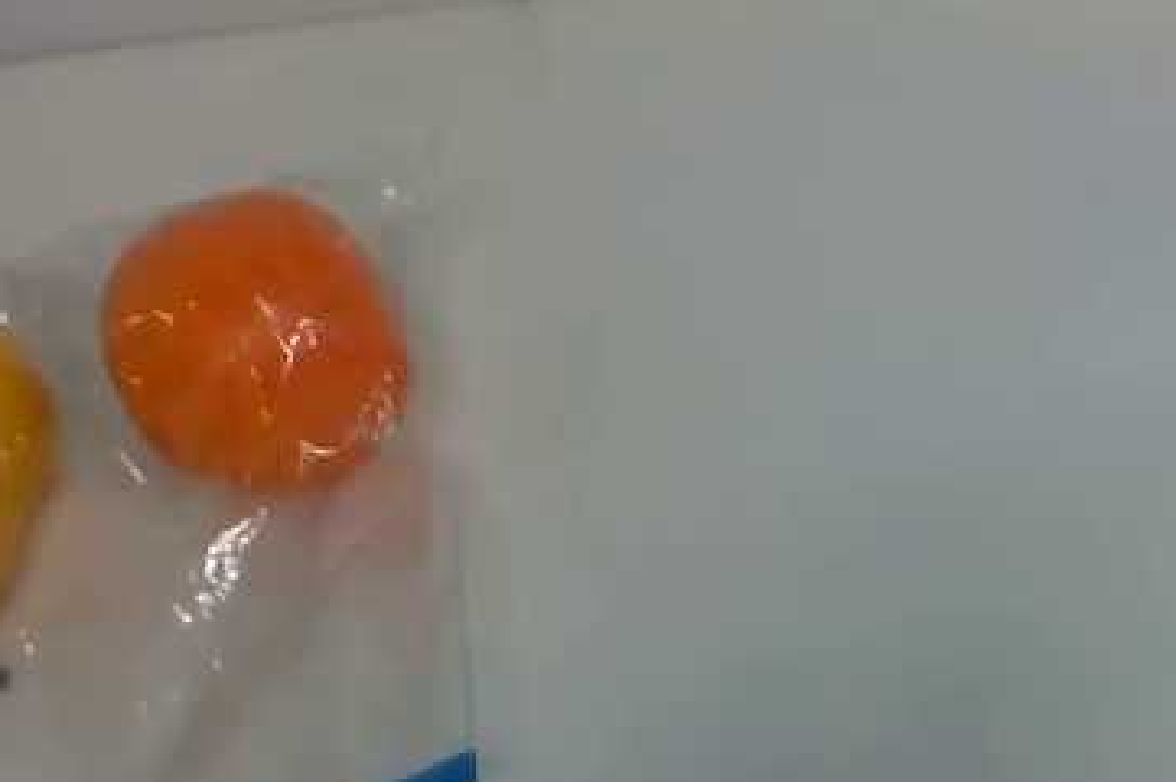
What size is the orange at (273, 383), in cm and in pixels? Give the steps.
Actual size ≈ 7.4 cm
Endpoints: (187, 210), (324, 484)
Size in pixels = √((324 − 187)² + (484 − 210)²) = 306 px
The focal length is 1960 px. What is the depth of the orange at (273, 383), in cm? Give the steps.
Distance = focal length × actual size ÷ size in pixels = 1960 × 7.4 ÷ 306 = 47.4 cm
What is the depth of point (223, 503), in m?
0.517
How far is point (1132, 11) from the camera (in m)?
0.621
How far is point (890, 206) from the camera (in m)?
0.576
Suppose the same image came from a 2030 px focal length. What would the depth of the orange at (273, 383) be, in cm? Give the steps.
Distance = focal length × actual size ÷ size in pixels = 2030 × 7.4 ÷ 306 = 49.1 cm
